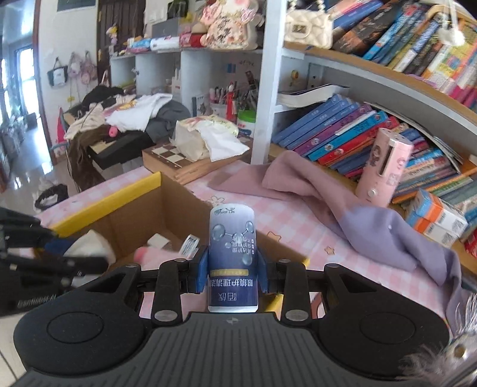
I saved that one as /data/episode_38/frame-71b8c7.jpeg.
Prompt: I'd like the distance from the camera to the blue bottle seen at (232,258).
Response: 0.121 metres.

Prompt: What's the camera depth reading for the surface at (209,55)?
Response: 0.737 metres.

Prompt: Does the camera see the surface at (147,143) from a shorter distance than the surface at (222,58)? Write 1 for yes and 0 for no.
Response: 1

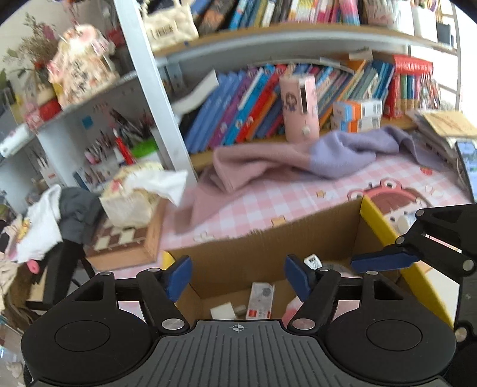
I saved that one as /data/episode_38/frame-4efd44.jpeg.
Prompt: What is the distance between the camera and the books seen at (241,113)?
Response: 0.516 metres.

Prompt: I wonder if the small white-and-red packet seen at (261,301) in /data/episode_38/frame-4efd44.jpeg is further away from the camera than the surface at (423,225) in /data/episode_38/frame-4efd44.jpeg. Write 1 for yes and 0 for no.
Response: 1

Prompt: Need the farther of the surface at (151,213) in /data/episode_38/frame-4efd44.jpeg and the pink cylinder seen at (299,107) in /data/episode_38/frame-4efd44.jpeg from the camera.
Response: The pink cylinder seen at (299,107) in /data/episode_38/frame-4efd44.jpeg.

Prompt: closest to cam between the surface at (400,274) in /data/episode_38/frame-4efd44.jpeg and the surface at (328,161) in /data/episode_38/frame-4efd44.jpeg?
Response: The surface at (400,274) in /data/episode_38/frame-4efd44.jpeg.

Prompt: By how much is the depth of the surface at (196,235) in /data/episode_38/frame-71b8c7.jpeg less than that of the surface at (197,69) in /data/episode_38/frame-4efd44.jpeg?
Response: 0.279 metres.

